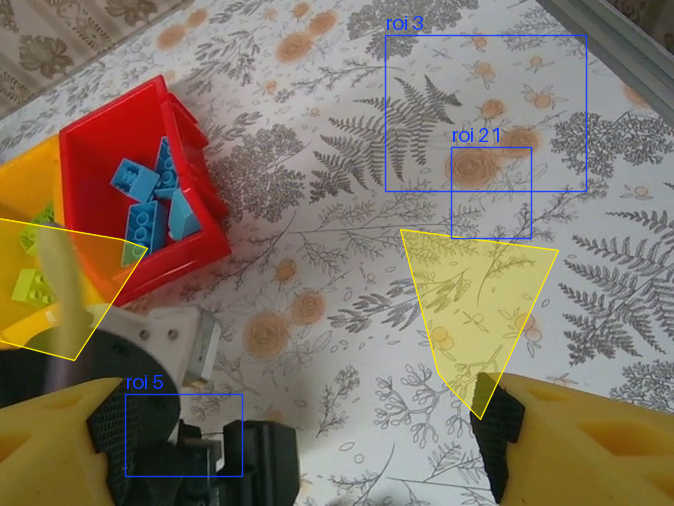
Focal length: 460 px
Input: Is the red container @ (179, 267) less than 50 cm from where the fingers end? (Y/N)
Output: Y
